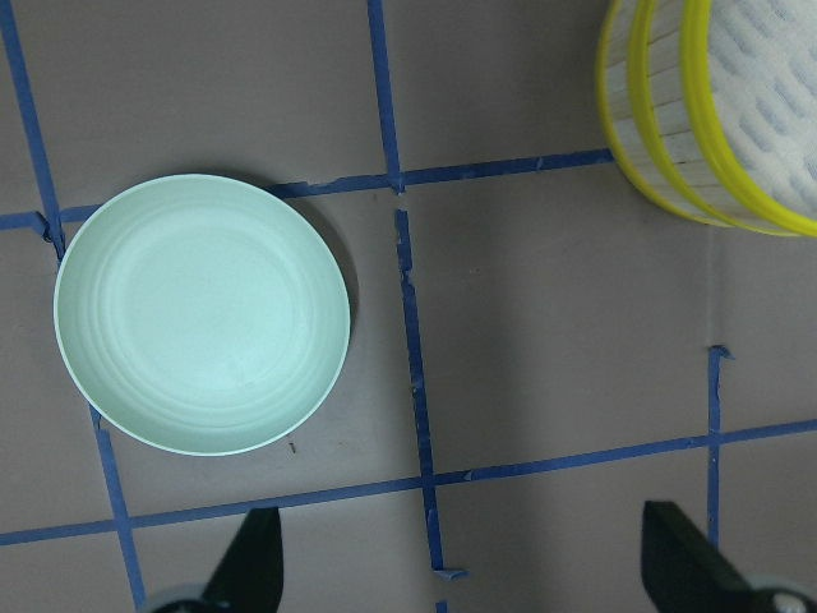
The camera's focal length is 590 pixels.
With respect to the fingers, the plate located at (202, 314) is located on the left.
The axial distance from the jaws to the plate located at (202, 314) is 28.0 centimetres.
